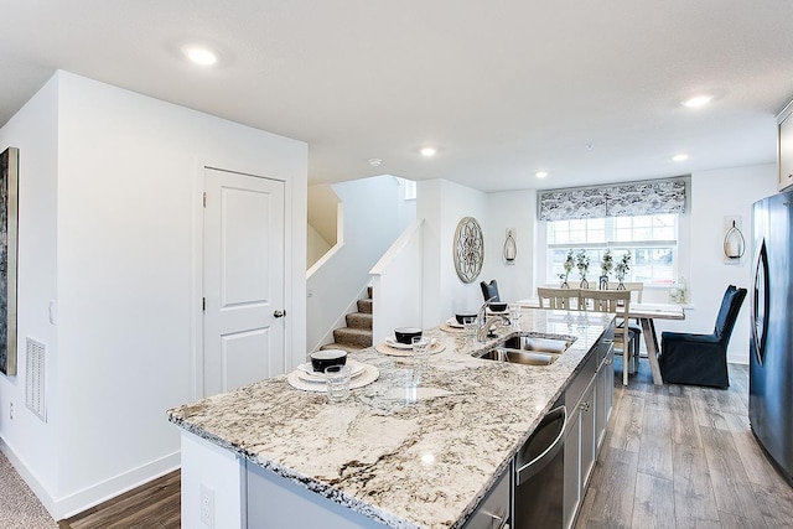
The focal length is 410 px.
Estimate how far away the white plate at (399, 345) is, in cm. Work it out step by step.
Edge pixels: (385, 341), (412, 347)
Physical span ≈ 13.0 cm
Span in pixels = √((412 − 385)² + (347 − 341)²) = 28 px
Distance = focal length × physical span ÷ span in pixels = 410 × 13.0 ÷ 28 = 190.4 cm
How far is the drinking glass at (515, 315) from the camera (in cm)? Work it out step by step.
Edge pixels: (514, 303), (515, 329)
Physical span ≈ 17.5 cm
Span in pixels = √((515 − 514)² + (329 − 303)²) = 26 px
Distance = focal length × physical span ÷ span in pixels = 410 × 17.5 ÷ 26 = 276.0 cm
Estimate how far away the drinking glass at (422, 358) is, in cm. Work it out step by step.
Edge pixels: (421, 336), (419, 380)
Physical span ≈ 18.6 cm
Span in pixels = √((421 − 419)² + (380 − 336)²) = 44 px
Distance = focal length × physical span ÷ span in pixels = 410 × 18.6 ÷ 44 = 173.3 cm
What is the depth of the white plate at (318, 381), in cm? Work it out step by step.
Edge pixels: (286, 380), (379, 373)
Physical span ≈ 32.5 cm
Span in pixels = √((379 − 286)² + (380 − 373)²) = 93 px
Distance = focal length × physical span ÷ span in pixels = 410 × 32.5 ÷ 93 = 143.3 cm
